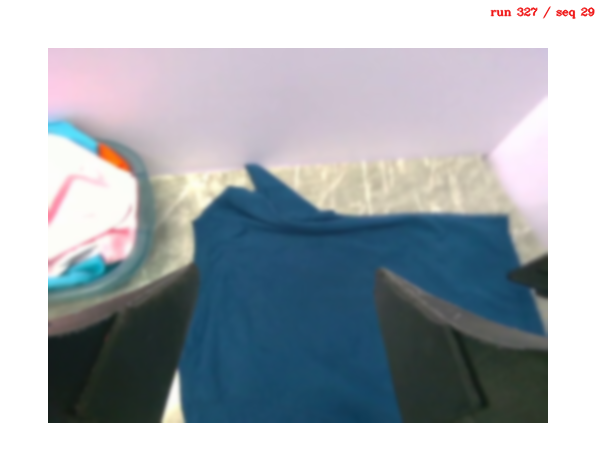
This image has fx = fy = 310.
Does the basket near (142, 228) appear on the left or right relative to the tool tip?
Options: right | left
left

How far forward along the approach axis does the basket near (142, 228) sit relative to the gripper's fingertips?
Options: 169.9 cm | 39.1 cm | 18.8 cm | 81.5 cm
18.8 cm

